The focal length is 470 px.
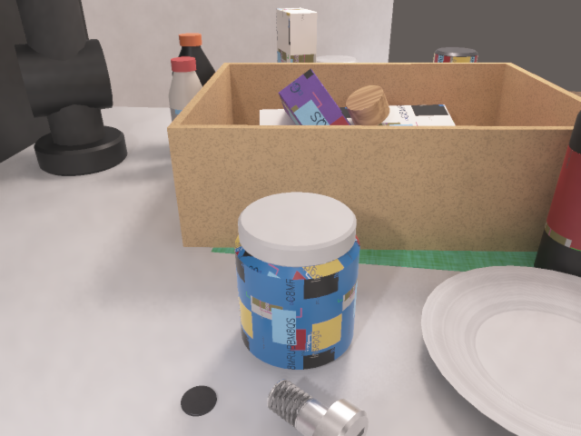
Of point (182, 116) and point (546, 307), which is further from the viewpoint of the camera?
point (182, 116)

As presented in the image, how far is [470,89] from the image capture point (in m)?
0.659

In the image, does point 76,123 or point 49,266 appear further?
point 76,123

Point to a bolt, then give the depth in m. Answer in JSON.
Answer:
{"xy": [315, 412], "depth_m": 0.254}

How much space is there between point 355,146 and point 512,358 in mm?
202

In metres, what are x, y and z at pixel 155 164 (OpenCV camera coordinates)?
(-0.187, -0.074, 0.647)

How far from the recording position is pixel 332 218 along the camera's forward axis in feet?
0.982

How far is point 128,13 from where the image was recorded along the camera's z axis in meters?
3.358

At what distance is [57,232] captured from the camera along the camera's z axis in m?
0.486

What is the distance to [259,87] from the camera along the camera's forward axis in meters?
0.669

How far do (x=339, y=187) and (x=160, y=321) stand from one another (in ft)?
0.622

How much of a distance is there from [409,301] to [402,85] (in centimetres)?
38.2

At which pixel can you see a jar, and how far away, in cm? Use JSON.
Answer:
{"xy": [297, 279], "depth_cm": 27.5}

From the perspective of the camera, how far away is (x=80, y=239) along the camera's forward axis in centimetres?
47.2

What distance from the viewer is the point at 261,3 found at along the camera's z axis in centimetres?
411.9

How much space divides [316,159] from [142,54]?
353.4 centimetres

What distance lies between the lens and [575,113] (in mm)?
473

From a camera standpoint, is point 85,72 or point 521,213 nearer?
point 521,213

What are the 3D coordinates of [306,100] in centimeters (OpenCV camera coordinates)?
(1.6, -11.5, 45.6)
